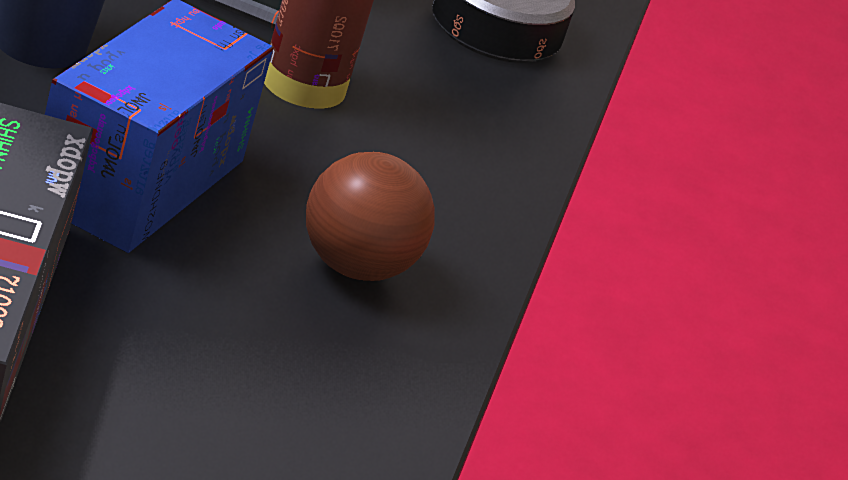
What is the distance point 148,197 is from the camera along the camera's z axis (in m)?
1.251

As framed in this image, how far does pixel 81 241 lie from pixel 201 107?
91 millimetres

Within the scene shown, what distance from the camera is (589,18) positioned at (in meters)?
1.608

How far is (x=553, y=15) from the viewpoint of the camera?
1.523 m

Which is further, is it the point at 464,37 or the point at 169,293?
the point at 464,37

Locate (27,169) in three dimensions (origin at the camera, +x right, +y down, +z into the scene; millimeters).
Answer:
(-189, -34, 1187)

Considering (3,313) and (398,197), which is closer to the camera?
(3,313)

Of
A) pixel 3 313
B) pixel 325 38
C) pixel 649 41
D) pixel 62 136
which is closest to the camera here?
pixel 3 313

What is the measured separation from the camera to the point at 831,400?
278.6 centimetres

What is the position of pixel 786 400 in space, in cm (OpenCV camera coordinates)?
(40.2, 17.8, 276.2)

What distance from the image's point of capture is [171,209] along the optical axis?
129.0 cm

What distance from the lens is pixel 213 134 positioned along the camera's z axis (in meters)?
1.296

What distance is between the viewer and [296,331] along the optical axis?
1.247 meters

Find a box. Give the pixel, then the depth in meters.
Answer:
(159, 118), 1.231 meters

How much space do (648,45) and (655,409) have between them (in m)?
0.816

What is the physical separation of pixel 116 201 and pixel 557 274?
5.332ft

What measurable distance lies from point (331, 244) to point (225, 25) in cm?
14.2

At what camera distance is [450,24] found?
1529 mm
